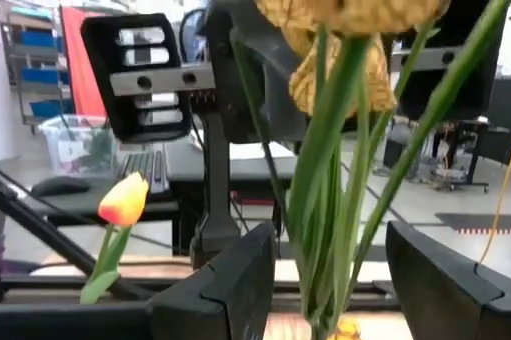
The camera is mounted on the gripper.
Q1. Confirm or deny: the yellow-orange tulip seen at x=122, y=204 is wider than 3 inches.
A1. No.

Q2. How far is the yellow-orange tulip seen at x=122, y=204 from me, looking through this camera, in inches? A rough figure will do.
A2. From the lens, the yellow-orange tulip seen at x=122, y=204 is about 10 inches away.

